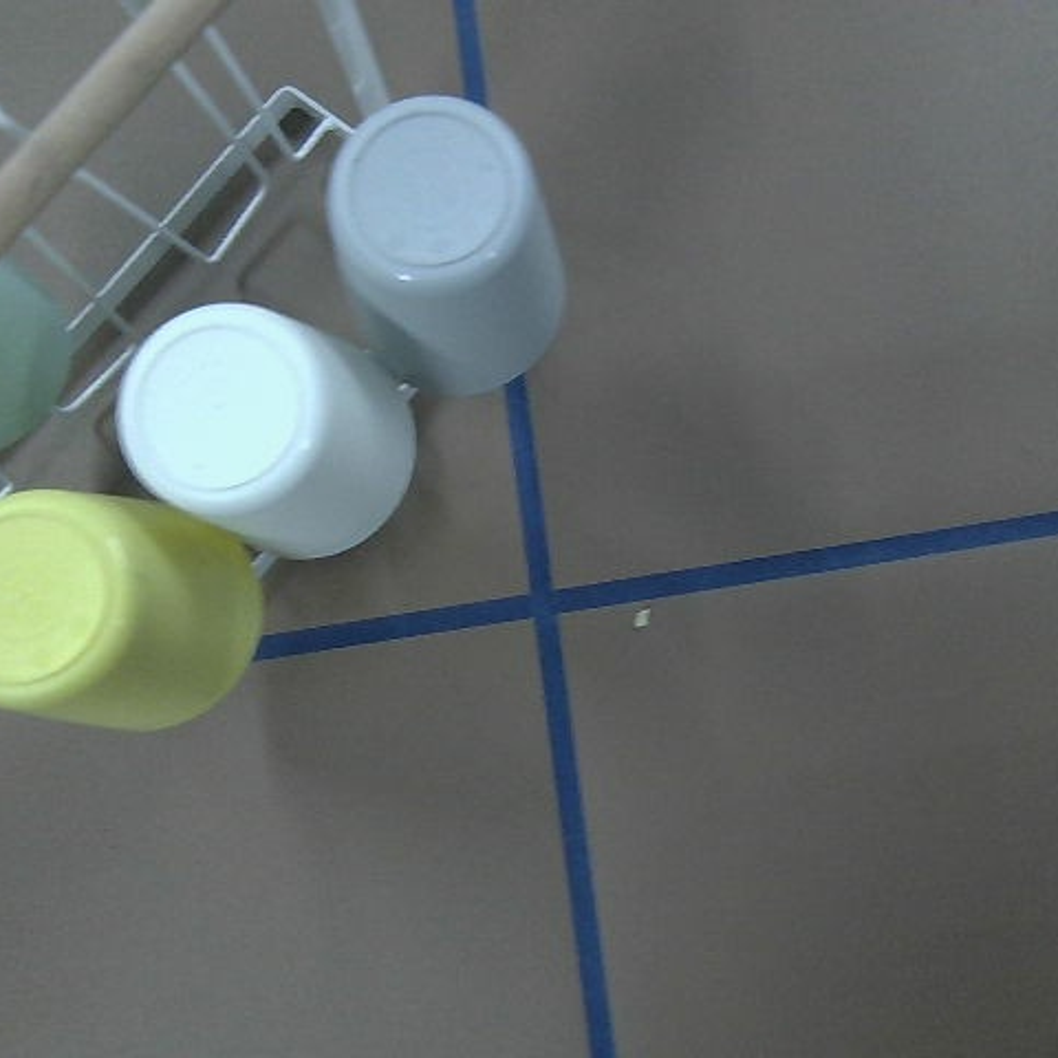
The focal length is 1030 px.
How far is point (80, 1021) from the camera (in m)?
0.400
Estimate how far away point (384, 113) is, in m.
0.291
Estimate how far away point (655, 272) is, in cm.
44.2
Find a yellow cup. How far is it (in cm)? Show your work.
Location: (102, 611)
Opposite edges: (72, 722), (110, 495)
Apparent span = √((110 - 72)² + (722 - 495)²) = 230 px
Physical span ≈ 6.2 cm
Distance from the camera = focal length × physical span / apparent span = 1030 × 6.2 / 230 = 27.8 cm
